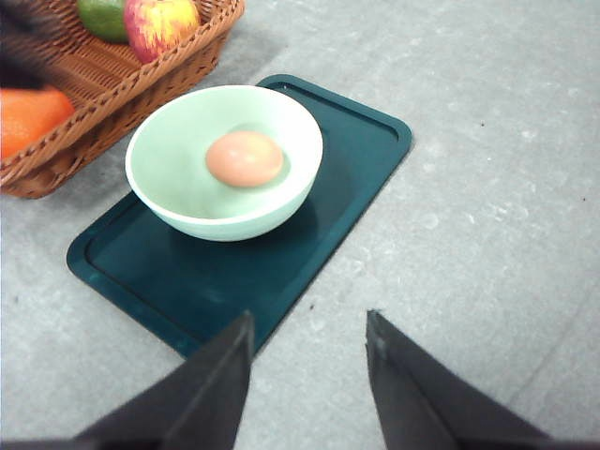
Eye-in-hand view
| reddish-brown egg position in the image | (245, 157) |
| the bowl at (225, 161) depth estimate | 12.6 inches |
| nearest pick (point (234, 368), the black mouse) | no black mouse in view |
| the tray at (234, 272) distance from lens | 12.0 inches |
